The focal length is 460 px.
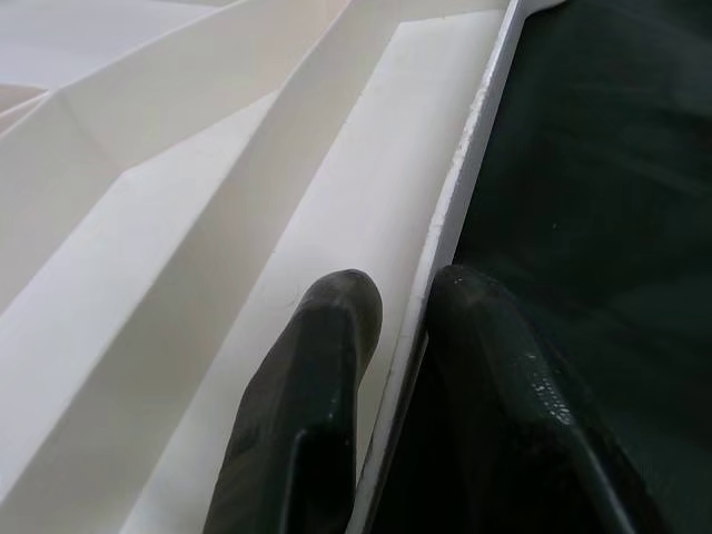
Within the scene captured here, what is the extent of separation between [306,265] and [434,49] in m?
0.13

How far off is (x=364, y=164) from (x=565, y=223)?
8.2 cm

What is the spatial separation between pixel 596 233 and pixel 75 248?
0.20 m

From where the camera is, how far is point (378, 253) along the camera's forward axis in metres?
0.16

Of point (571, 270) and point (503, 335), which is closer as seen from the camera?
point (503, 335)

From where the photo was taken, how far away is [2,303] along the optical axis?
172 mm

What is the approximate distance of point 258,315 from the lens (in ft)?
0.47

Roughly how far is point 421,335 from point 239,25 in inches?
7.35

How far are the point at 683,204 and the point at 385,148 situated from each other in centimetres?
10.8

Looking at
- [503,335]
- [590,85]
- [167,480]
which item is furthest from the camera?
[590,85]

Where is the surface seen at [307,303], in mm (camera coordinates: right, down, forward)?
(-9, 7, 80)

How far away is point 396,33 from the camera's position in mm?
231

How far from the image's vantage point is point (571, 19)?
0.21m

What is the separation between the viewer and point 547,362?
63 millimetres

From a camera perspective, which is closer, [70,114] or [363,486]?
[363,486]

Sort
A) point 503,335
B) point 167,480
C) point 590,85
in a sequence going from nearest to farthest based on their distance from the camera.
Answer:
point 503,335
point 167,480
point 590,85

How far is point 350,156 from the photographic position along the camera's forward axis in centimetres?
19.0

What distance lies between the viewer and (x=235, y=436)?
0.06 m

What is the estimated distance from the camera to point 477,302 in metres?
0.07

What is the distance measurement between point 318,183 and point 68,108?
0.375ft

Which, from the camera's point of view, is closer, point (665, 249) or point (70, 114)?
point (665, 249)

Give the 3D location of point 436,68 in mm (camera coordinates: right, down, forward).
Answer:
(35, -92, 211)

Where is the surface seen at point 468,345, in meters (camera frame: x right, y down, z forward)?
(0.017, 0.012, 0.070)
